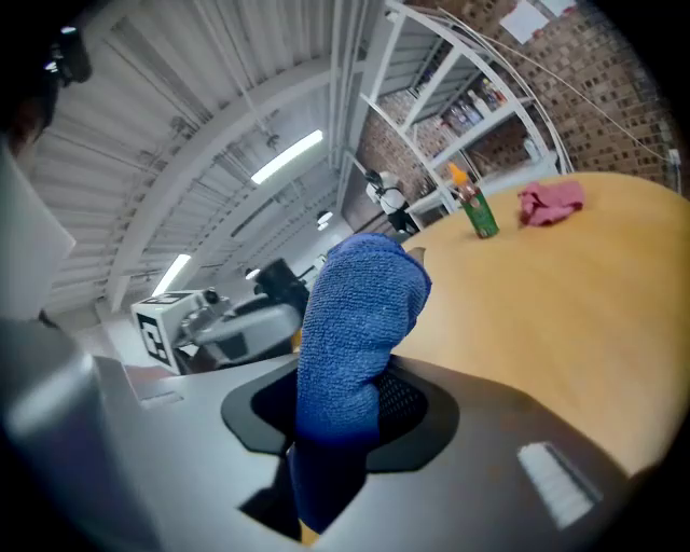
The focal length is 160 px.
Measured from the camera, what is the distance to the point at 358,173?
380.7 cm

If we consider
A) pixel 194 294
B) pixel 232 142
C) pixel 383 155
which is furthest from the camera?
pixel 383 155

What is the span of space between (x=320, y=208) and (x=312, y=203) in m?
0.34

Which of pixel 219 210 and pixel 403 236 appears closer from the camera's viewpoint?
pixel 403 236

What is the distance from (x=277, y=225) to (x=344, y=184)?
248.9 cm

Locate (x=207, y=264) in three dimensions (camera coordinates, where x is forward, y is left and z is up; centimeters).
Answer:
(406.8, 414.8, 27.6)

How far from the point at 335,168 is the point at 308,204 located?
1.47 metres

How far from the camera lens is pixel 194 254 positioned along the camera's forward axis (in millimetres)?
3004

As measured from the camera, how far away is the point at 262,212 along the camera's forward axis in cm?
347.0

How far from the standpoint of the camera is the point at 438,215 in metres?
2.45

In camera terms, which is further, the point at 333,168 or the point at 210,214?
the point at 333,168

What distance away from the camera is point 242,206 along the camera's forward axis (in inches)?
118.91

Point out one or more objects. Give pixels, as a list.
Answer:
- blue terry cloth [356, 323]

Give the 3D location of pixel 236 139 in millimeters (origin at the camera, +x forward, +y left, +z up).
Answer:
(1630, 1507, 1873)

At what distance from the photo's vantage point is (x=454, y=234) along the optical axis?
0.45m

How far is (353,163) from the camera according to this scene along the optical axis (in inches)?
142.79

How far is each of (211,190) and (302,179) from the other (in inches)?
89.49

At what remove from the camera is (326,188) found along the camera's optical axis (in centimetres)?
489.6
